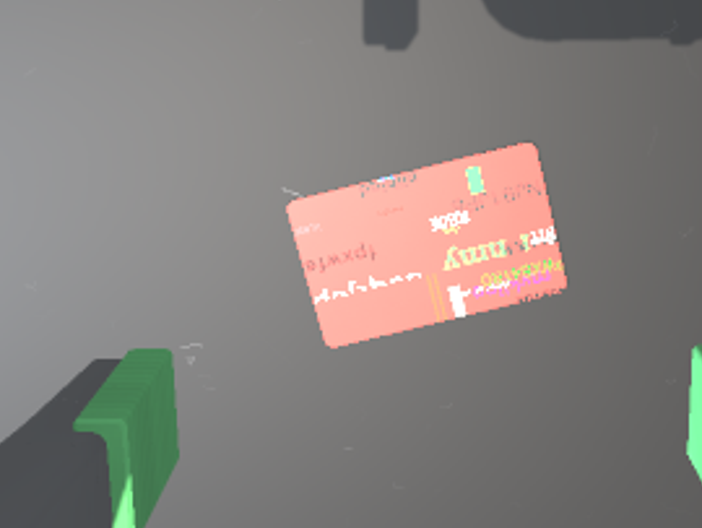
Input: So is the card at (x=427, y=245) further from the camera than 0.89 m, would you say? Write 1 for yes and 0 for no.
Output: 0
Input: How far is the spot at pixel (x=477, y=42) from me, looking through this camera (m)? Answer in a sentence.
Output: Its depth is about 0.35 m.
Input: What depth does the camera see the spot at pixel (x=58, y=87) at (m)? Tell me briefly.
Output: Around 0.36 m.
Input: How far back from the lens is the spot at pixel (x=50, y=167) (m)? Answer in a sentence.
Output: Its depth is about 0.37 m.
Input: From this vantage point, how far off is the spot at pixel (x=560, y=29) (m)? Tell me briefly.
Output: Roughly 0.35 m.
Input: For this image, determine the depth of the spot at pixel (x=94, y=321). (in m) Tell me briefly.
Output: Roughly 0.39 m.
